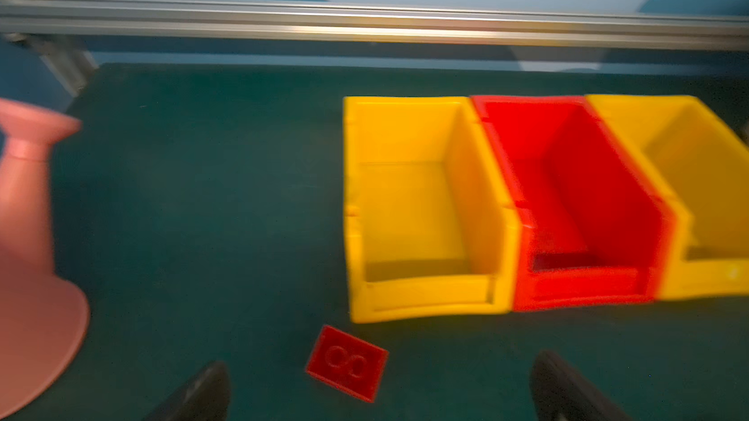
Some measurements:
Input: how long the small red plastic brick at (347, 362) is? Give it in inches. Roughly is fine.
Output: 2
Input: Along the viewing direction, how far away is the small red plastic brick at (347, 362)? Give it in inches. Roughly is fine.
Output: 8
